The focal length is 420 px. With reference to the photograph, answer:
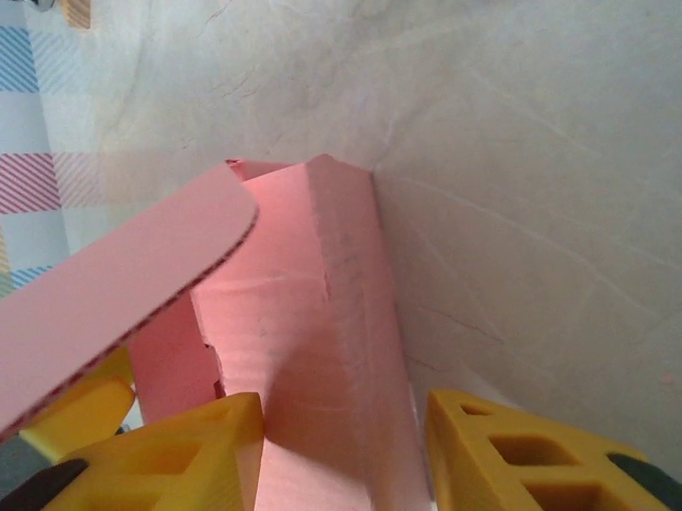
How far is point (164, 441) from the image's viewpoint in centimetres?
7.1

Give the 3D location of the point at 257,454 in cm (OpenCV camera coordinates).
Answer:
(-1.6, 4.1, 8.7)

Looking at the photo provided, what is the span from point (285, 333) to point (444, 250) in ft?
0.145

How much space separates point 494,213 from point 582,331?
30 mm

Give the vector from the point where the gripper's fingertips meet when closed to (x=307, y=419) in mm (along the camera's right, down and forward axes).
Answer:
(-8, 2, 1)

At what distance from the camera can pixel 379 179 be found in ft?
0.383

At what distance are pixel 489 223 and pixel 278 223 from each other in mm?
47

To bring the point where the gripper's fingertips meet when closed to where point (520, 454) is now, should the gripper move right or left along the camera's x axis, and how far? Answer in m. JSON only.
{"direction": "right", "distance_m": 0.030}

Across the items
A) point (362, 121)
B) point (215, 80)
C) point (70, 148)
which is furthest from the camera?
point (70, 148)

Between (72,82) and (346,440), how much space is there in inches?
18.01

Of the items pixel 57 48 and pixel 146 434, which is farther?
pixel 57 48

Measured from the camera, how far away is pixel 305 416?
94 millimetres

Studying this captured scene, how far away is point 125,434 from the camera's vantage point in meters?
0.071

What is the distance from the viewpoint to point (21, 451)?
0.161m

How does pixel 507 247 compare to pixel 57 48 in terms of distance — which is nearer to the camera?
pixel 507 247

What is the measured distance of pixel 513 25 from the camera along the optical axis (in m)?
0.082

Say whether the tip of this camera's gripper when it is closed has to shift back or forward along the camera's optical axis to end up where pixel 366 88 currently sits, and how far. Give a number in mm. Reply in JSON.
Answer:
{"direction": "forward", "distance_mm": 22}

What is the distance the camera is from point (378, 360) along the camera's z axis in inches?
4.05

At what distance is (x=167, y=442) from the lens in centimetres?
7.1

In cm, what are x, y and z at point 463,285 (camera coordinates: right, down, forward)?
(3.1, 0.7, 10.2)

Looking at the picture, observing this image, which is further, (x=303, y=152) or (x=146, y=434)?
(x=303, y=152)

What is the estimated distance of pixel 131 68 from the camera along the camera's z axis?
10.34 inches

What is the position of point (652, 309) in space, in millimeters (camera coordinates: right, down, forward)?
(56, 9, 73)

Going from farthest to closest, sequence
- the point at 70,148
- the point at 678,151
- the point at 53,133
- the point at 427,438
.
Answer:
the point at 53,133 > the point at 70,148 > the point at 427,438 > the point at 678,151

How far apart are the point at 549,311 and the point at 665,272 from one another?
2.2cm

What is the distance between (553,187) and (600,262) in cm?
1.7

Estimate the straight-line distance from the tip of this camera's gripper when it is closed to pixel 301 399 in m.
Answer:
0.010
